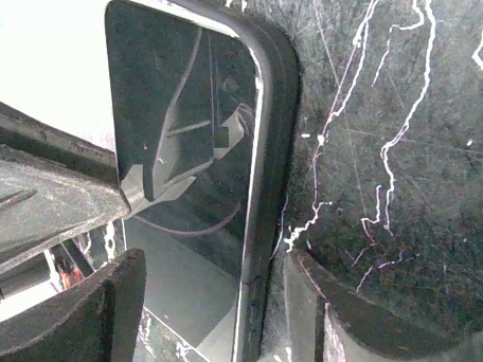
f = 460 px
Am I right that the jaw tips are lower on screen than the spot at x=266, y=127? yes
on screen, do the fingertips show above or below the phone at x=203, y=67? below
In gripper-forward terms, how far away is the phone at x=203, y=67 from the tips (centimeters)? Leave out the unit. 3.5
